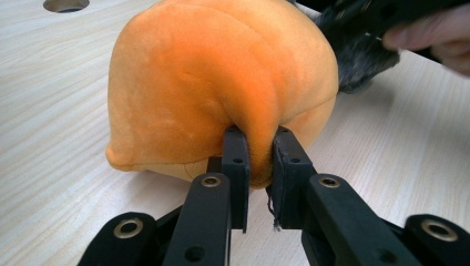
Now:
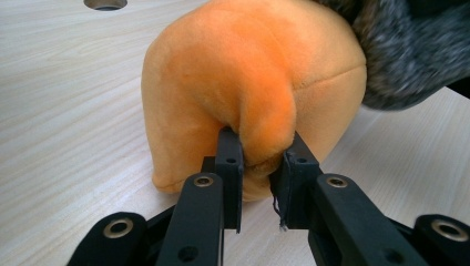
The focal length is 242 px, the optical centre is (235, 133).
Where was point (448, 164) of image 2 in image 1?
[418, 125]
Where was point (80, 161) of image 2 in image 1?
[52, 163]
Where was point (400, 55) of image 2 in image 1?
moved
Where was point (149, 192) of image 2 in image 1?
[124, 185]
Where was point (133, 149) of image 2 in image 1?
[105, 145]
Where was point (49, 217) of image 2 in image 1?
[24, 221]
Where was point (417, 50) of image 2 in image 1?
moved
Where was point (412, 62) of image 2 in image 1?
moved
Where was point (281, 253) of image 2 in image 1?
[258, 227]
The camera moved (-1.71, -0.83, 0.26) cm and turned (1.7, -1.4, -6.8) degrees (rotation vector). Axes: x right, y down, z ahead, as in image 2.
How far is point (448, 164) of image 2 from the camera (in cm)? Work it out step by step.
Match in image 1: (418, 125)
Lens distortion: small
Corrected for the turn = (418, 125) rotated by (-1.7, 1.4, 6.8) degrees = (427, 155)
Shift in x = 427 - 448 = -21 px
Pixels from centre = 427 - 235 = 192 px
Depth = (focal length × move right - pixels from centre × move ahead) / shift = (242 × (-1.71) - 192 × 0.26) / (-21) = (-413.82 - 49.92) / (-21) = -463.74 / (-21) = 22.1 cm
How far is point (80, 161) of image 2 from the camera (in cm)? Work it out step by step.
Match in image 1: (52, 163)
Lens distortion: small
Corrected for the turn = (52, 163) rotated by (-1.7, 1.4, 6.8) degrees = (58, 148)
Shift in x = 58 - 80 = -22 px
Pixels from centre = 58 - 235 = -177 px
Depth = (focal length × move right - pixels from centre × move ahead) / shift = (242 × (-1.71) - (-177) × 0.26) / (-22) = (-413.82 - (-46.02)) / (-22) = -367.8 / (-22) = 16.7 cm
